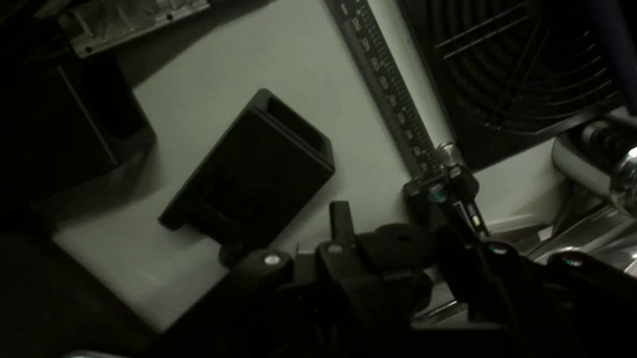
Query: what is the distance from camera to the surface at (40, 311) minus the distance to the surface at (480, 39)
I need it in centimetres. A rough figure will do. Number only.
Result: 3
Query: Depth comparison between the surface at (331, 95) and the surface at (103, 135): which is farther?
Result: surface at (331, 95)
Query: How far away does the surface at (351, 279) sit from the point where this was shot? I need it in centimetres. A rough figure will do. Number only.
Result: 10
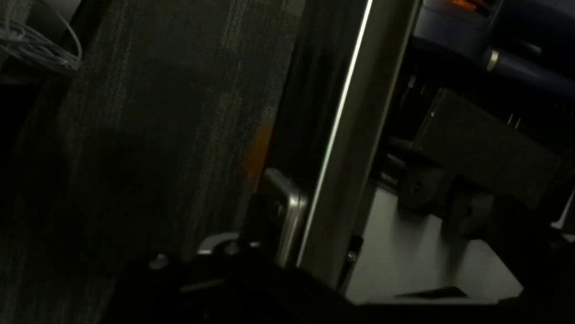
Query: what is the distance from camera to the surface at (164, 223) minus the distance to the surface at (20, 32)
I need it in centimetres. A rough figure will do. Number only.
Result: 49
Query: Depth comparison between the surface at (191, 290) and the surface at (216, 191): which is farther?
Result: surface at (216, 191)
Query: How far away does the surface at (208, 65) sit from the point where this was shot? I need it in centimetres. A rough figure will do. Number only.
Result: 91
